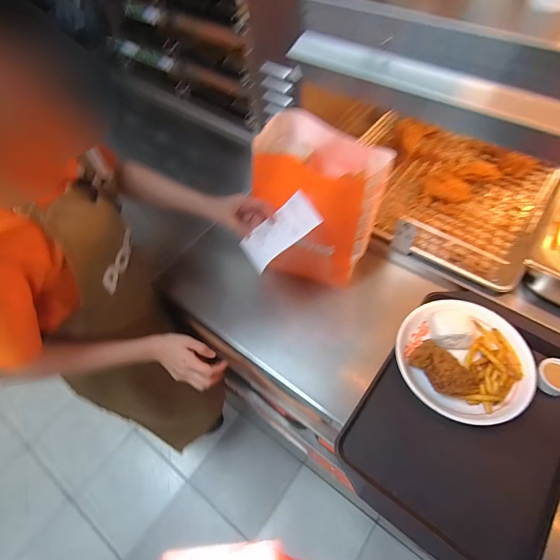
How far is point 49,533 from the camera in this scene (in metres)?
1.21

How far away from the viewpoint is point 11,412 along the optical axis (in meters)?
1.40

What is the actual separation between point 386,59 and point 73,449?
1.55 m

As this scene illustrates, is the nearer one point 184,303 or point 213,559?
point 213,559

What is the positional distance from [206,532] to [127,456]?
0.39 meters

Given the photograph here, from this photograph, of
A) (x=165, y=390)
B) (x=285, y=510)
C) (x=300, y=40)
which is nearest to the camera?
(x=300, y=40)

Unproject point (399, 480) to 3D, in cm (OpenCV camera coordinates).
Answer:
(20.9, 34.8, 63.4)

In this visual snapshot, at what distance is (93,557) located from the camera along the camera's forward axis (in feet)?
3.89

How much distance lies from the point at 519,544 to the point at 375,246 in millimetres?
530

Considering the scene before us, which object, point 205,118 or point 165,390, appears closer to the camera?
point 165,390

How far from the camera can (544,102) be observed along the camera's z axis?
416 millimetres

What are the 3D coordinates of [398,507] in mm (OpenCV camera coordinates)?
(168, 323, 518)

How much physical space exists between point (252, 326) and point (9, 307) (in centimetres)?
42.8

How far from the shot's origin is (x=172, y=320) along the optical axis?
82.2 centimetres

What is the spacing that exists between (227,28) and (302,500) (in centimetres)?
139.1

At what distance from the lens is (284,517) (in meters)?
1.22

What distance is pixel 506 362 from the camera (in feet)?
2.06

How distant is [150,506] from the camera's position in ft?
4.16

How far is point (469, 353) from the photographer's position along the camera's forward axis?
636 mm

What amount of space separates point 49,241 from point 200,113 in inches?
30.06

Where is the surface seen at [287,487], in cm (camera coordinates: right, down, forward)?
(2.6, 71.5, 125.5)

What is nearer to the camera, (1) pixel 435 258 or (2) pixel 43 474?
(1) pixel 435 258

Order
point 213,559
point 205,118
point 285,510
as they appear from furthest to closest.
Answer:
point 285,510
point 205,118
point 213,559
